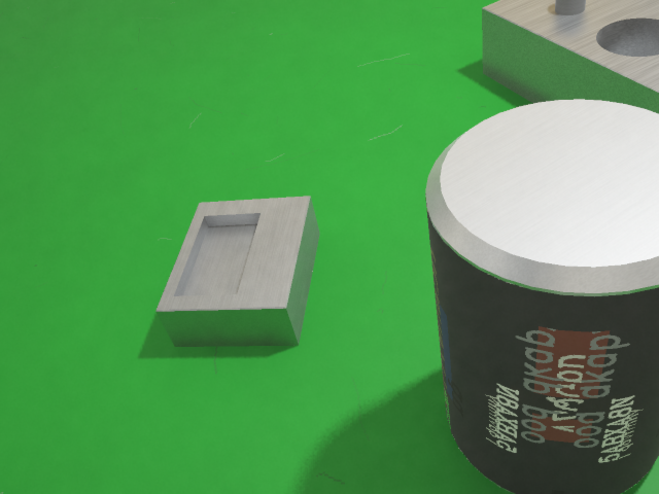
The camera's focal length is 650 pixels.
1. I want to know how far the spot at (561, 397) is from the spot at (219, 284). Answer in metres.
0.164
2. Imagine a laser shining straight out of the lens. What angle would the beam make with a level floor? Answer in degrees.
43
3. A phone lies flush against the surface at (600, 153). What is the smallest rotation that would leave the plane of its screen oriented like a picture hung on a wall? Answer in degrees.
90
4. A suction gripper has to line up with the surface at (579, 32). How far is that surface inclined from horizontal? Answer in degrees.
0
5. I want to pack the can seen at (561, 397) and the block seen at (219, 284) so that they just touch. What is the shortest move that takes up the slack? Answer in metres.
0.067
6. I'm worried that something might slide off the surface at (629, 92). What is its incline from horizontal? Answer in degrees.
90
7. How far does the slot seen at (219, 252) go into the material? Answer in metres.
0.007
